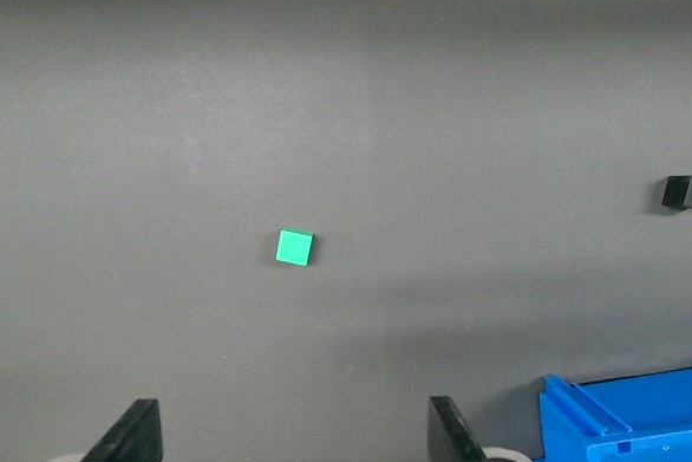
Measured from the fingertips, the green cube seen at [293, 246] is 37.2 cm away.
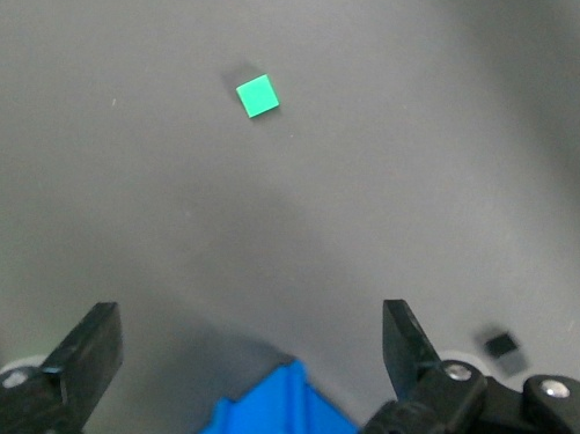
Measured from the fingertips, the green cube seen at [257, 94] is 35.5 cm away.
